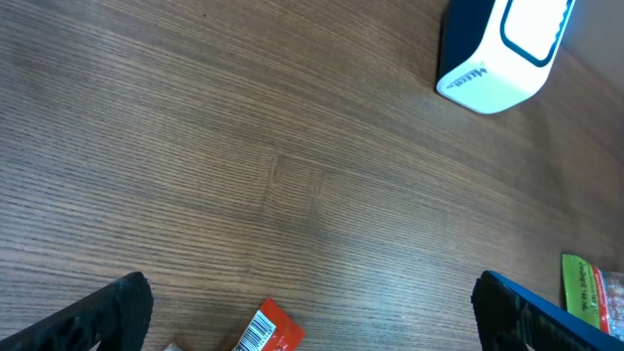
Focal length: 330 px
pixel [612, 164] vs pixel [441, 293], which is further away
pixel [612, 164]
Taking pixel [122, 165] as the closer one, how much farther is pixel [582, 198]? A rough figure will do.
223 millimeters
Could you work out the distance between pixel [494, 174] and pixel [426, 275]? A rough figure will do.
138 millimeters
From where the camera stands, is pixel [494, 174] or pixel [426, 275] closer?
pixel [426, 275]
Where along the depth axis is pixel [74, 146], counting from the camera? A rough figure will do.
174 millimeters
